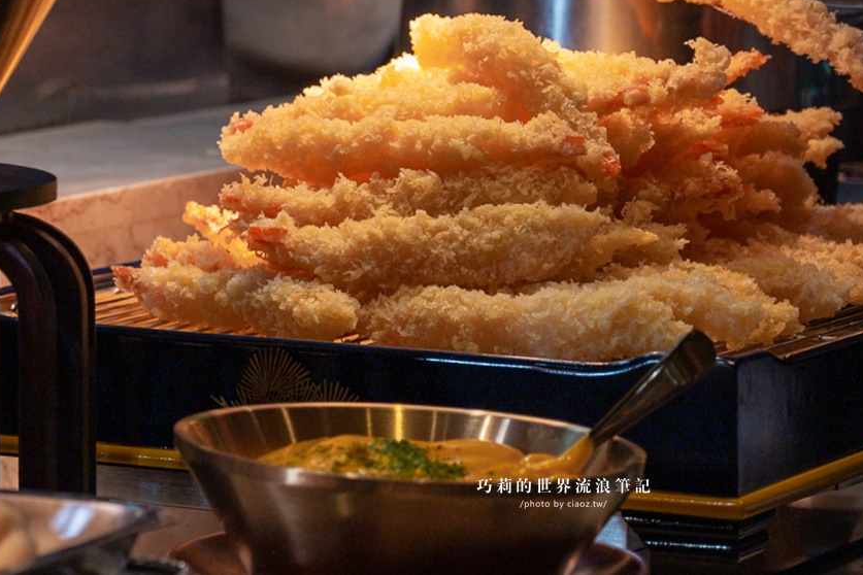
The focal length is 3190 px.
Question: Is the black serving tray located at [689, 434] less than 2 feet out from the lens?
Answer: no

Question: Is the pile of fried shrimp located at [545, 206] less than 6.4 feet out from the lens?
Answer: yes

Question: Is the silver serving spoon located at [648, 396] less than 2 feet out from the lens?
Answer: no

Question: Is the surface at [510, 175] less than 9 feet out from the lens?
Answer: yes

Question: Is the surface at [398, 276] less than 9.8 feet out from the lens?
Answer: yes

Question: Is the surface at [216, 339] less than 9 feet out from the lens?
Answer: yes

